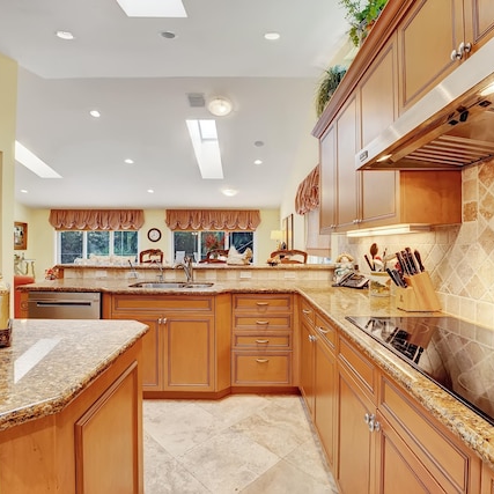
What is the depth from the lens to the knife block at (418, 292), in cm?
173.5
